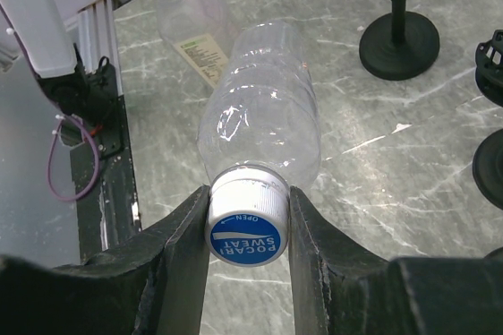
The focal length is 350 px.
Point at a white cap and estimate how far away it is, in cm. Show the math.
Pixel: (247, 226)
Edges: (245, 266), (249, 167)
Size in pixels = sqrt((249 - 245)**2 + (266 - 167)**2) = 99 px
True size ~ 3.6 cm
Distance from the camera = focal length * true size / size in pixels = 350 * 3.6 / 99 = 12.7 cm
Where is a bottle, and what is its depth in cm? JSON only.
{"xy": [197, 23], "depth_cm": 42.1}
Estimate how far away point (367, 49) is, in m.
0.516
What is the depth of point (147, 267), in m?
0.068
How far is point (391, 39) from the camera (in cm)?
49.8
